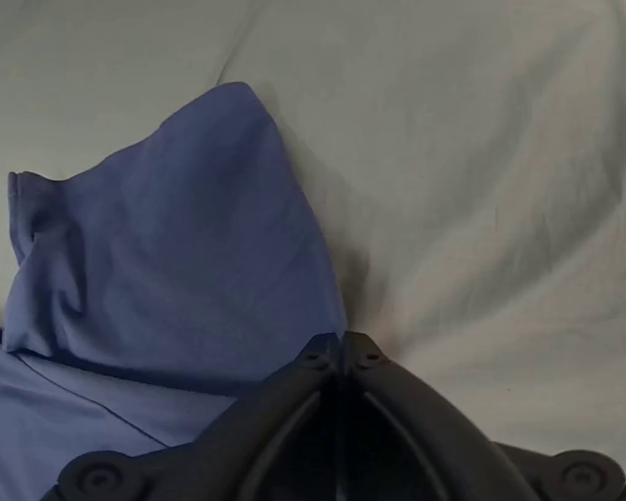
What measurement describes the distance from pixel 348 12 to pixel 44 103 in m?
0.25

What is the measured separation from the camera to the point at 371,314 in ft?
0.44

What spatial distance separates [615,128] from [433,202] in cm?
12.9

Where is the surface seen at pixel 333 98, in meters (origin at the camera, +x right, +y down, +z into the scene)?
(0.010, -0.079, 0.169)

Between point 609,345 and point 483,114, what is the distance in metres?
0.13

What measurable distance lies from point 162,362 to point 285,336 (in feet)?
0.18

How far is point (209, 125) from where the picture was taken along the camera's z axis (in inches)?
6.40

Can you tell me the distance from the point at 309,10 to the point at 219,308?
0.20 m

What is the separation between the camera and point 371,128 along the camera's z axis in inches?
6.27

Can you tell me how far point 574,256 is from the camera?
12.5cm

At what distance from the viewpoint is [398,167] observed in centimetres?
15.1

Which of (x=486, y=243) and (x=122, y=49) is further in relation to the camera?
(x=122, y=49)

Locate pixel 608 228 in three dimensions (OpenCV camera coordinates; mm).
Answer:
(140, -5, 126)

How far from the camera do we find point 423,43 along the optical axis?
17.4 centimetres

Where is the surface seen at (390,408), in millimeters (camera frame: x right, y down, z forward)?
(17, 36, 73)

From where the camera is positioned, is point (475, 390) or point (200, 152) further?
point (200, 152)

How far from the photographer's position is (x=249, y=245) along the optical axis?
5.77 inches

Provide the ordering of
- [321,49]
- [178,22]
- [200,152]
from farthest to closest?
[178,22]
[321,49]
[200,152]

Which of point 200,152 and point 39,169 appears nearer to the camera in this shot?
point 200,152

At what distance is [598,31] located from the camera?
16.3 cm

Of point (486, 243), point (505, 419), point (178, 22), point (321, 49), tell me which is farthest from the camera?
point (178, 22)

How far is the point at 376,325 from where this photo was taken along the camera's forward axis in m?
0.13

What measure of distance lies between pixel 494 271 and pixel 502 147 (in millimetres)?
63
